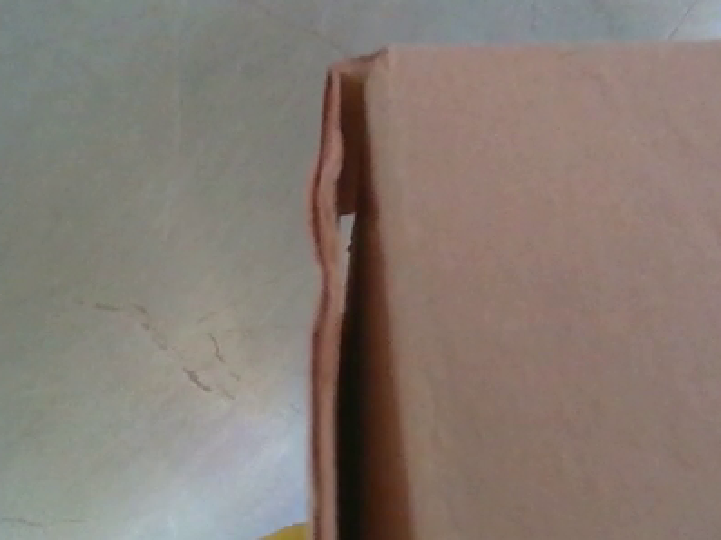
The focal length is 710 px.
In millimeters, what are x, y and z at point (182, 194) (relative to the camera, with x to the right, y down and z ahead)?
(-17, -7, 68)

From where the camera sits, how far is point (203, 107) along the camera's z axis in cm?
6.3

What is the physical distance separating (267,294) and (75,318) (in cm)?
2.9

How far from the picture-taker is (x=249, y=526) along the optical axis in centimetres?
15.3

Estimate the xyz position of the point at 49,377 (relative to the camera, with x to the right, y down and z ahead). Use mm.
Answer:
(-32, 11, 71)

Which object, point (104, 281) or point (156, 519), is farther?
point (156, 519)

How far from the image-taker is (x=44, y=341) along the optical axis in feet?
0.220

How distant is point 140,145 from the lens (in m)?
0.060

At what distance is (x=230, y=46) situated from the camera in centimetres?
6.1

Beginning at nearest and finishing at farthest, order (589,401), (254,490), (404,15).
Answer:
(589,401)
(404,15)
(254,490)

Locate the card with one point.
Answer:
(640, 348)

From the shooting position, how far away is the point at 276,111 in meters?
0.070

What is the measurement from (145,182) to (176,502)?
7.1 centimetres

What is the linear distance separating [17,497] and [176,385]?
0.022 m

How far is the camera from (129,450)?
0.093 m

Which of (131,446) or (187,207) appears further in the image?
(131,446)

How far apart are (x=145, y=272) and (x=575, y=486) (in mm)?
46

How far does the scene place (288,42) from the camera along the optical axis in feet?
0.215
